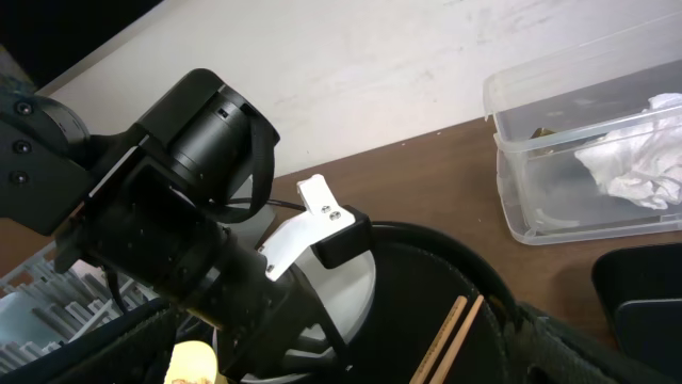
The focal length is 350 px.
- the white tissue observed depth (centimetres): 26
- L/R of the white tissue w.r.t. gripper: right
